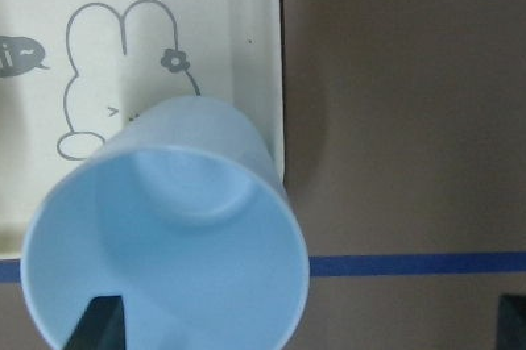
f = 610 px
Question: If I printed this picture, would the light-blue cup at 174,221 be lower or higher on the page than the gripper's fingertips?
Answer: higher

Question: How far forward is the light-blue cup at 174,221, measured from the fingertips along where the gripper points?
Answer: 8.3 cm

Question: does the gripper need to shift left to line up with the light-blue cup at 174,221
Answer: yes

